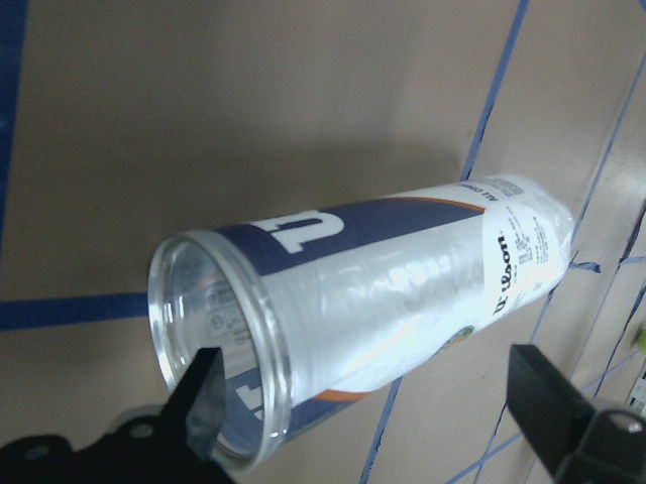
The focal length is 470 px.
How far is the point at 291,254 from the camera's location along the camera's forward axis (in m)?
0.141

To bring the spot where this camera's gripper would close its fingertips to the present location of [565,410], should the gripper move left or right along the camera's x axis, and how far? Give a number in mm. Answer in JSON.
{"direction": "right", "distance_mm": 42}

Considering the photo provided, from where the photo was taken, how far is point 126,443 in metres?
0.094

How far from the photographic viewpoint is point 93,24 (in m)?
0.129

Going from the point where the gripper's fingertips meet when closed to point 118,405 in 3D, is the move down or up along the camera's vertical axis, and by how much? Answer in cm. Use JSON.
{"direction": "down", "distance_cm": 2.4}

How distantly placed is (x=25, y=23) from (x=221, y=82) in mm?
58

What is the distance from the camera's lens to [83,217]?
0.476 ft

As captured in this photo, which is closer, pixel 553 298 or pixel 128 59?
pixel 128 59

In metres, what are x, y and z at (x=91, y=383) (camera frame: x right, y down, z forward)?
(-0.085, 0.051, 0.167)

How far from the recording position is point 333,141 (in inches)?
8.07

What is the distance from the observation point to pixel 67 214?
0.464 feet

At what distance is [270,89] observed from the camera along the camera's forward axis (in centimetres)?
17.4

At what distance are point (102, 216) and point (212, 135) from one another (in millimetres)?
45

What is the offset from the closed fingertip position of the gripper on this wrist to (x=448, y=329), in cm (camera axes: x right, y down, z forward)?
(3.3, -0.5, 1.9)

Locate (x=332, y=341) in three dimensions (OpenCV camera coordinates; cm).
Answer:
(0.0, 2.9, 13.6)

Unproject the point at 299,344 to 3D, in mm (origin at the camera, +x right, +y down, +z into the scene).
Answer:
(-9, 28, 128)

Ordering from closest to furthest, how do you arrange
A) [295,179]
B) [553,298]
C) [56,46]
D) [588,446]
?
[588,446]
[56,46]
[295,179]
[553,298]

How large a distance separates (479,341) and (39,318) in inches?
13.33

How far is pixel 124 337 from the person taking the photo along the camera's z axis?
169mm

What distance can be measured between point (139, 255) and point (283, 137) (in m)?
0.070

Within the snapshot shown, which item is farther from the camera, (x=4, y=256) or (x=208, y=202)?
(x=208, y=202)

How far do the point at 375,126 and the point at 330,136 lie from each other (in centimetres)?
2.8

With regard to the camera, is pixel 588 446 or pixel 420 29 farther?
pixel 420 29

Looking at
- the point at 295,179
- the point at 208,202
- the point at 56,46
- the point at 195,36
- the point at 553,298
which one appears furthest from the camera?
the point at 553,298

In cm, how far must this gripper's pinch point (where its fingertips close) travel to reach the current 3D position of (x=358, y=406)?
15.6

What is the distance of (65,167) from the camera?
0.449 feet

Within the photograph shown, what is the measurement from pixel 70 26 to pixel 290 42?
7.4cm
